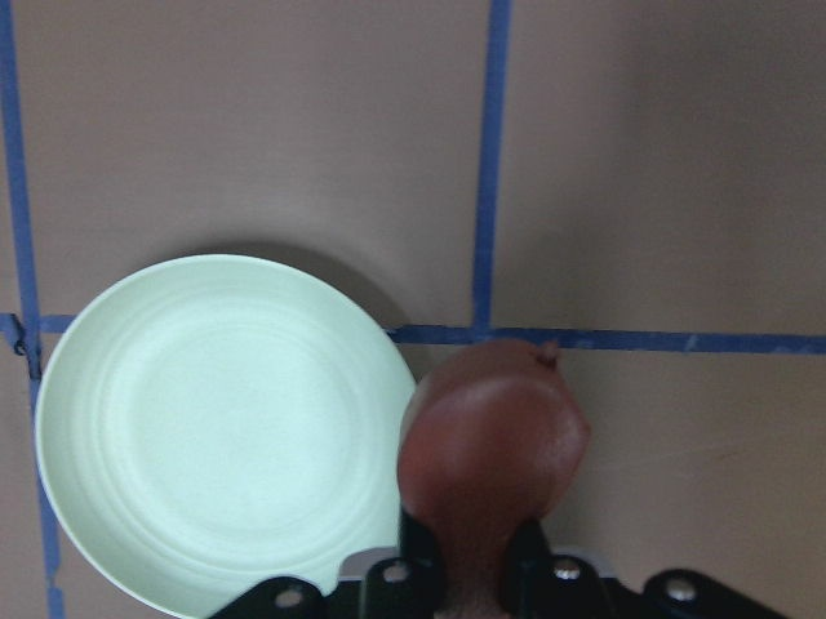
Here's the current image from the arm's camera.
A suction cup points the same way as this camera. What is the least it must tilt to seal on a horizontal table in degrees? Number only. 10
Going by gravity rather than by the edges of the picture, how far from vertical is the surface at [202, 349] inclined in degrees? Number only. 88
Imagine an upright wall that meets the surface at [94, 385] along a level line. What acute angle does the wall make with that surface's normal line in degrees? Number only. 31
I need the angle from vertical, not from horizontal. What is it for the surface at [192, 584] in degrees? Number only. 52
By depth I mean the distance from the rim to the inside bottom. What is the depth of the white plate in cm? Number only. 1.9
